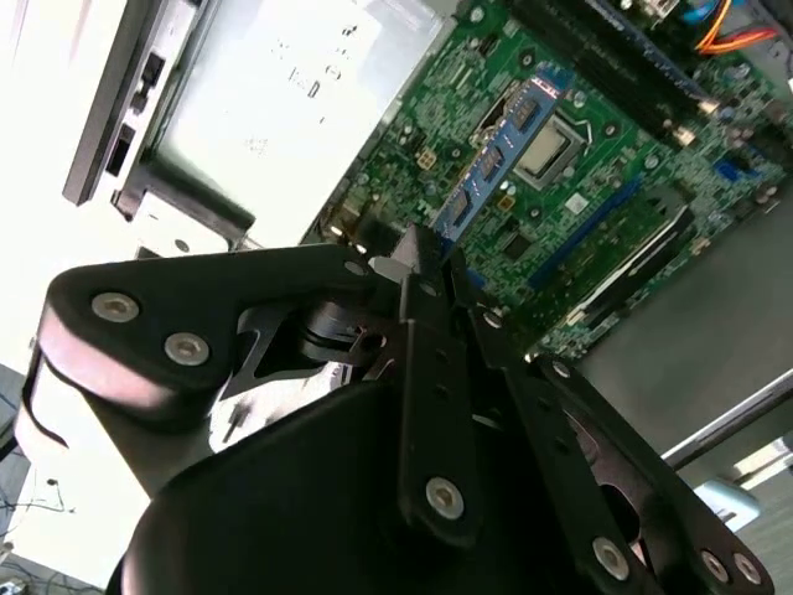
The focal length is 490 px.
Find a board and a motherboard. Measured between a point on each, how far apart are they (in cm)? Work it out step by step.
Board: pixel (400, 185), depth ≈ 36.8 cm
Motherboard: pixel (582, 166), depth ≈ 34.9 cm
Offset in the image plane ≈ 13.0 cm
Depth offset = 36.8 − 34.9 = 1.9 cm
Distance = √(offset in the image plane² + depth offset²) = √(13.0² + 1.9²) = 13.1 cm
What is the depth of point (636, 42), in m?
0.293
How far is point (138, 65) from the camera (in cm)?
19.5
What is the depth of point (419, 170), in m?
0.361
